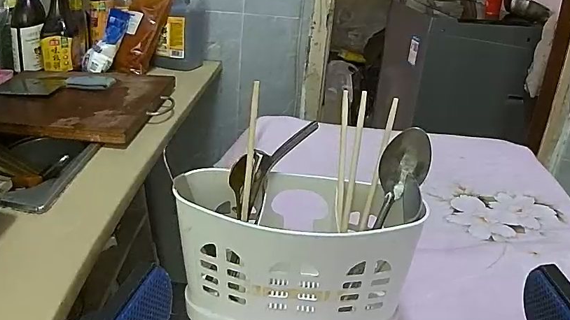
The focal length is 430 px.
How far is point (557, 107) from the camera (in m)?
1.158
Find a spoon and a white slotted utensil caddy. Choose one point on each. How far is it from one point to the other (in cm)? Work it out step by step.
Spoon: at (407, 158), depth ≈ 31.9 cm
White slotted utensil caddy: at (310, 284), depth ≈ 30.3 cm
Offset across the image ≈ 11.7 cm
Depth offset = 31.9 - 30.3 = 1.6 cm
Straight-line distance = sqrt(offset across the image^2 + depth offset^2) = sqrt(11.7^2 + 1.6^2) = 11.8 cm
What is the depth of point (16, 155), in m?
0.527
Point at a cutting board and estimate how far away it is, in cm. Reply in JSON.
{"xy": [100, 117], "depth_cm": 58.0}
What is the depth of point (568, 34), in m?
1.093
